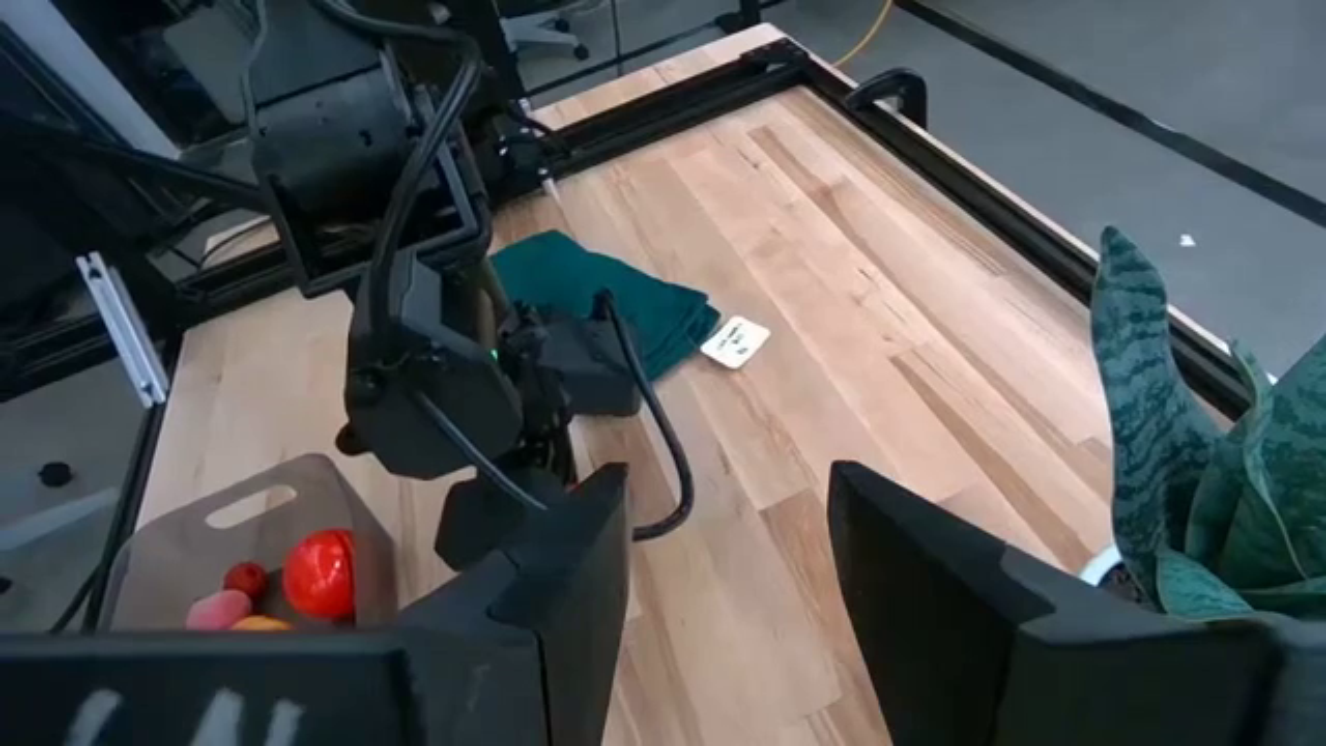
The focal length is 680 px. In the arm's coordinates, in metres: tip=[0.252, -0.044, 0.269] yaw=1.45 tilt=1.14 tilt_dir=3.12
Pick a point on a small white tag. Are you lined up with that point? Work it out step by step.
Small white tag: pixel (734, 345)
Where the gripper would land if it went straight down: below the image
Offset right in the image ≈ -0.026 m
Offset up in the image ≈ 0.313 m
Image right, in the arm's axes = (cos(yaw), sin(yaw)) = (cos(1.45), sin(1.45)) = (0.121, 0.993)
Image up, in the arm's axes = (-sin(yaw), cos(yaw)) = (-0.993, 0.121)
Move = offset right × image right + offset up × image up = -0.026 × (0.121, 0.993) + 0.313 × (-0.993, 0.121) = (-0.314, 0.012) m
Target = tip + move = (0.252, -0.044) + (-0.314, 0.012) = (-0.062, -0.032) m
Distance to move = √((-0.314)² + 0.012²) = 0.314 m
Lined up (within 0.02 m)? 0.314 ≥ 0.02, so no
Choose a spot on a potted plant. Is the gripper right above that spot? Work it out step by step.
Potted plant: pixel (1217, 490)
Where the gripper would land if it went straight down: below the image
Offset right in the image ≈ 0.146 m
Offset up in the image ≈ 0.065 m
Image right, in the arm's axes = (cos(yaw), sin(yaw)) = (cos(1.45), sin(1.45)) = (0.121, 0.993)
Image up, in the arm's axes = (-sin(yaw), cos(yaw)) = (-0.993, 0.121)
Move = offset right × image right + offset up × image up = 0.146 × (0.121, 0.993) + 0.065 × (-0.993, 0.121) = (-0.047, 0.153) m
Target = tip + move = (0.252, -0.044) + (-0.047, 0.153) = (0.205, 0.109) m
Distance to move = √((-0.047)² + 0.153²) = 0.160 m
Lined up (within 0.02 m)? 0.160 ≥ 0.02, so no
